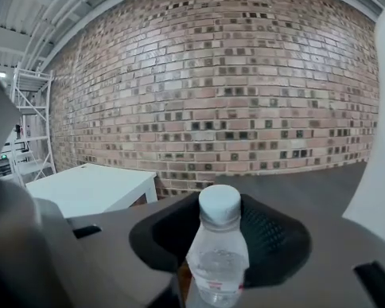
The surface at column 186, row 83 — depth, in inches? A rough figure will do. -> 24
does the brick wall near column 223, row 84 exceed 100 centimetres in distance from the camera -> No.
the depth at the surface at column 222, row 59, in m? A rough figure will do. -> 0.53
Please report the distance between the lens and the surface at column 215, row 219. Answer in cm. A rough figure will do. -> 9
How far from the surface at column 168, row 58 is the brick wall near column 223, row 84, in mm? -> 395
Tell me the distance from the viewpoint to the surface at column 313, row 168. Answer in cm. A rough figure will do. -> 52
